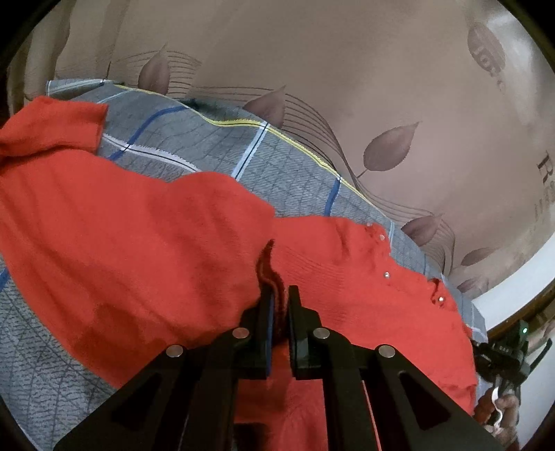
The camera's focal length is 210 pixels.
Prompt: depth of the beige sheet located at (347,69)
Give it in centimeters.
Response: Looks like 16.3 cm.

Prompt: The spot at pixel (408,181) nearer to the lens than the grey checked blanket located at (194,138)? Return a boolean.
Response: False

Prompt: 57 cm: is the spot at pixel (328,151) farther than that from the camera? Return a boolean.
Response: False

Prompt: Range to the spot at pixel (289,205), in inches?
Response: Approximately 7.6 in.

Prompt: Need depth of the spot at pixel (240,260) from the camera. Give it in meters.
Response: I'd say 0.123 m.

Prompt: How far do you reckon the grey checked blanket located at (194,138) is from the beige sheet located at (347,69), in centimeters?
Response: Best guess: 17.1 cm.

